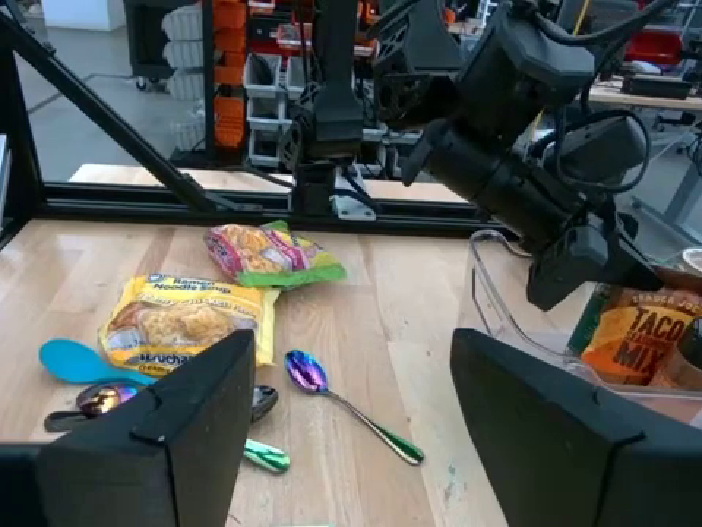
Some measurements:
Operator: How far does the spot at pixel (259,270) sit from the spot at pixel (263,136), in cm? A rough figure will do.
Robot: about 188 cm
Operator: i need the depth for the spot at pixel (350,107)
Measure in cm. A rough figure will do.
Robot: about 53 cm
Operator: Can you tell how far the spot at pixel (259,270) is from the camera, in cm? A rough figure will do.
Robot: about 46 cm
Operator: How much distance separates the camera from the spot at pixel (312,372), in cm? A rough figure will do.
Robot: about 39 cm
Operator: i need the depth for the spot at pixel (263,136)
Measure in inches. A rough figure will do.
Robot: about 87 in
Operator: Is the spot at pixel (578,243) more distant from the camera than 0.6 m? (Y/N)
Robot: N
